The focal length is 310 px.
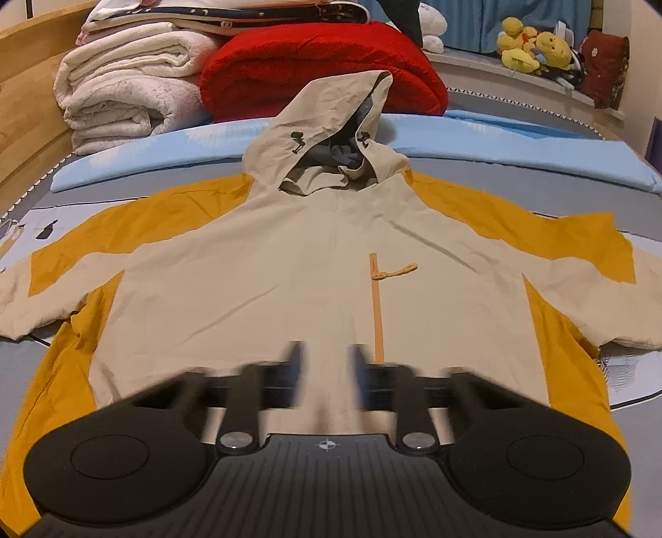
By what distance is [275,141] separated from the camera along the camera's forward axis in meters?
0.426

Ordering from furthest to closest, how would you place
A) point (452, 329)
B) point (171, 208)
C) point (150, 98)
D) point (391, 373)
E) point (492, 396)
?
point (150, 98)
point (171, 208)
point (452, 329)
point (391, 373)
point (492, 396)

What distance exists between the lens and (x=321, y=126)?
1.692 ft

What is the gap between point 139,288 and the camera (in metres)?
0.303

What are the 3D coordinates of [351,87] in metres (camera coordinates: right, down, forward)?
(0.044, -0.367, 0.518)

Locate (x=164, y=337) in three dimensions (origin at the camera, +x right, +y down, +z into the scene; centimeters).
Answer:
(-16.0, 5.8, 26.7)

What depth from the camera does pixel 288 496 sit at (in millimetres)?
42

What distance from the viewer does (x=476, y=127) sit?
1.948 feet

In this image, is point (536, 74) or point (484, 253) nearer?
point (484, 253)

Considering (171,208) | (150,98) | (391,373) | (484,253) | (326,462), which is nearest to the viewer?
(326,462)

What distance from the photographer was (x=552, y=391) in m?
0.214

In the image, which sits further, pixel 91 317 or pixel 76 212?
pixel 76 212

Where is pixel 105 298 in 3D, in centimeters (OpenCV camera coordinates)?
(-25.7, 2.4, 28.9)

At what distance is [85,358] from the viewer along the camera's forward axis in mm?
244

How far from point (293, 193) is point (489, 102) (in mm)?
920

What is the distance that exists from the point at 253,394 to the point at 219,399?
1.4 centimetres

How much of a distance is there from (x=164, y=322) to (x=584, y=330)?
433mm

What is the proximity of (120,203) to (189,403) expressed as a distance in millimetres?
588

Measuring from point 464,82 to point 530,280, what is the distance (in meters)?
1.003

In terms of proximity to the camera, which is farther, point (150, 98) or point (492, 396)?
point (150, 98)

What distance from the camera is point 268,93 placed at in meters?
0.603

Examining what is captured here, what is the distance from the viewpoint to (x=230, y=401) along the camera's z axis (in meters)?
0.072

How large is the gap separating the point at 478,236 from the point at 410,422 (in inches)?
13.88
